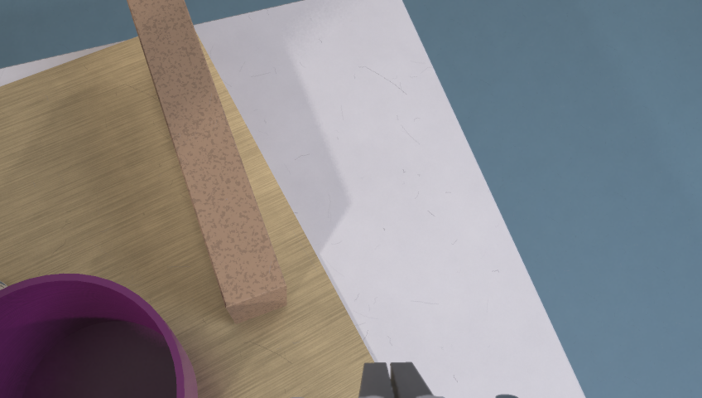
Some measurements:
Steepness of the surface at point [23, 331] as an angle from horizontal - 85°
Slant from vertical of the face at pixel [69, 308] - 5°
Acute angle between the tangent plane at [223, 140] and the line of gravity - 90°
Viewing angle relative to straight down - 21°
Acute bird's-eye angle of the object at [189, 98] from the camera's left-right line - 68°
